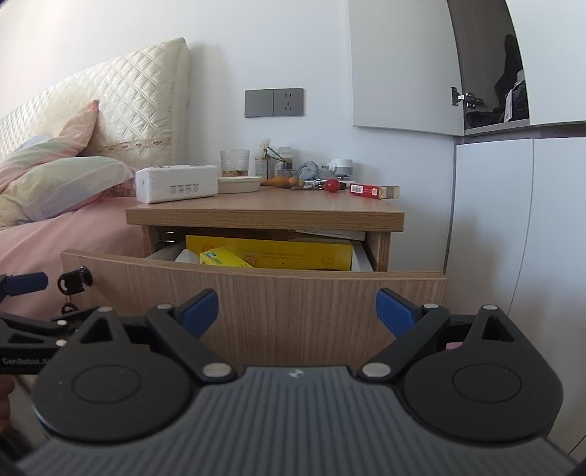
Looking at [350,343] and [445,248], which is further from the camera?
[445,248]

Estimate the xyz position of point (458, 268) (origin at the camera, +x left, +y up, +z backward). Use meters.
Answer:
(-0.472, -0.123, -0.691)

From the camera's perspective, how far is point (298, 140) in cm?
74.2

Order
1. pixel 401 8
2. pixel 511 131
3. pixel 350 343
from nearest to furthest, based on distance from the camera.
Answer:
1. pixel 350 343
2. pixel 511 131
3. pixel 401 8

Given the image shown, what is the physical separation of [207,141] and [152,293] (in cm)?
64.6

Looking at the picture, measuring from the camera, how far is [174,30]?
0.68 meters

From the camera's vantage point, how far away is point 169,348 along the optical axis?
0.209 feet

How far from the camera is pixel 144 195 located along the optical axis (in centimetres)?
39.8

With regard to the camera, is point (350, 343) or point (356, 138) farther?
point (356, 138)

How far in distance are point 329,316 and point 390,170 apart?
636mm

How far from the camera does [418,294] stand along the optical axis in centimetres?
18.8

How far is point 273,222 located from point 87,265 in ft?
0.74

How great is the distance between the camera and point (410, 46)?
621mm

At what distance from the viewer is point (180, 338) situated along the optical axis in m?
0.07

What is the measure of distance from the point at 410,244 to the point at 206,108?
2.439 feet

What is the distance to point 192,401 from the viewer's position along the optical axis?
0.04 meters

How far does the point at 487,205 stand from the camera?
54.0cm

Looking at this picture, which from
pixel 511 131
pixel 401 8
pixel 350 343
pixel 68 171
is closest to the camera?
pixel 350 343

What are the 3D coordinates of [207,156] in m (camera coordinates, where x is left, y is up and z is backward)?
(0.270, 0.210, -0.771)

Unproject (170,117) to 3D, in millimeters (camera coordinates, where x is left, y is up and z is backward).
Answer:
(350, 302, -654)

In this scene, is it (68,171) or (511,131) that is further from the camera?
(511,131)

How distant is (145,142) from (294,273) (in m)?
0.65

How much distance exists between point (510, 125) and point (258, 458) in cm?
67.9
